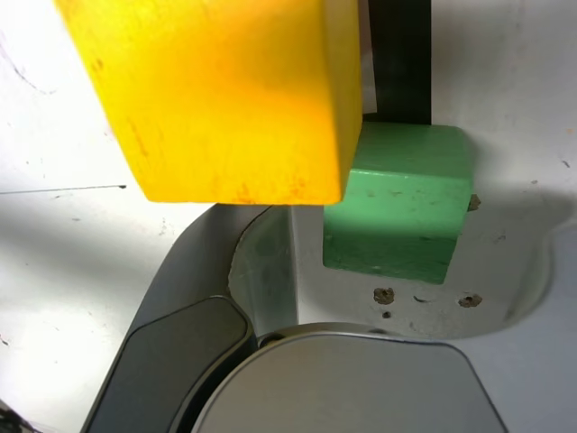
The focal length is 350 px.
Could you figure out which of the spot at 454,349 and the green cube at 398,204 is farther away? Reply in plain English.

As for the spot at 454,349 and the green cube at 398,204, the farther away is the green cube at 398,204.

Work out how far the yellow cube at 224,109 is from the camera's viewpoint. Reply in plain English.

From the viewpoint of this photo, the yellow cube at 224,109 is 2.2 inches away.

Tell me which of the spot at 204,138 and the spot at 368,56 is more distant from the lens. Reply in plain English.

Comparing the spot at 204,138 with the spot at 368,56, the object at greater depth is the spot at 368,56.

